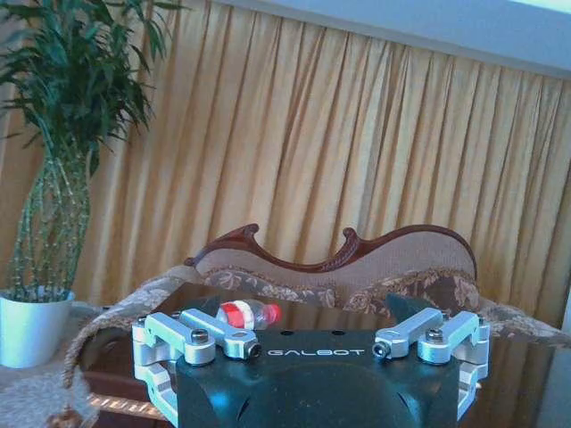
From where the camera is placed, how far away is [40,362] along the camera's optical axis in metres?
1.782

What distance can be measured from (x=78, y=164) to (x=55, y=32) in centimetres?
61.7

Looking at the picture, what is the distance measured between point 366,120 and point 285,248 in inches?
43.03

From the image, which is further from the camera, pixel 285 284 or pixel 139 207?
pixel 139 207

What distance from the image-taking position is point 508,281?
8.527 feet

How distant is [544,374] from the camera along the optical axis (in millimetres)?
666

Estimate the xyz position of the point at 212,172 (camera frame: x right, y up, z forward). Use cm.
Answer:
(-53.0, 33.0, 250.0)

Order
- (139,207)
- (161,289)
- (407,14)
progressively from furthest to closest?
(139,207)
(407,14)
(161,289)

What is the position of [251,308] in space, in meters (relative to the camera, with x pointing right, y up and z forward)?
(-0.057, -0.143, 0.556)

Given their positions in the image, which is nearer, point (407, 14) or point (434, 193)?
point (407, 14)

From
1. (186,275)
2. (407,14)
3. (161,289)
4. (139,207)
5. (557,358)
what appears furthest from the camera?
(139,207)

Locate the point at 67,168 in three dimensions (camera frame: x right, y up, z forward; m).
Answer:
(-1.125, 0.255, 1.781)

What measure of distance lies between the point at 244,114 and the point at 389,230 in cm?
134.2

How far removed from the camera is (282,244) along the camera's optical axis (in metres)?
2.560

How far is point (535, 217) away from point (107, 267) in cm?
321.7

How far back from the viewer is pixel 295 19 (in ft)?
8.136

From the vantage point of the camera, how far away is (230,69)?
2.474m

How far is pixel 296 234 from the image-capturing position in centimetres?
253.5

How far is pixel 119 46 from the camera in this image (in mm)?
1868

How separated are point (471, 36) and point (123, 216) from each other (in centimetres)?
258.5

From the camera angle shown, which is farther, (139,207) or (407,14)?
(139,207)

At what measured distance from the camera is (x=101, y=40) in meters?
1.886

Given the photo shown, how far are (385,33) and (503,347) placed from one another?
2315mm
